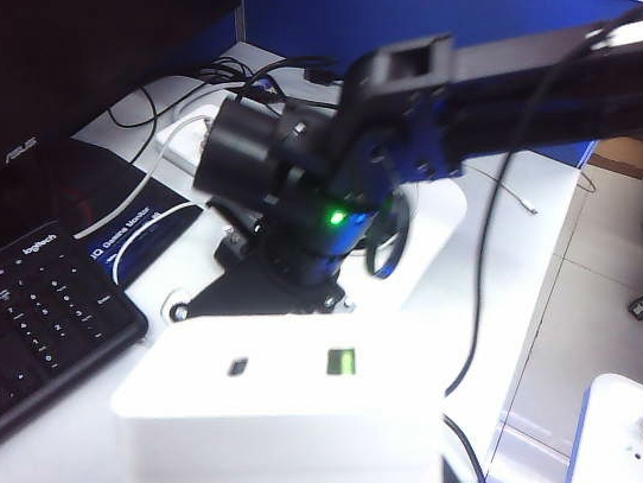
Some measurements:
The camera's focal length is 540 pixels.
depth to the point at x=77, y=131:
0.676 m
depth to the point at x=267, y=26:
0.897 m
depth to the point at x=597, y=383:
0.563 m
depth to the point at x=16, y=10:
0.389 m
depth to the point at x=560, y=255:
1.779 m
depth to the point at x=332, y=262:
0.365 m
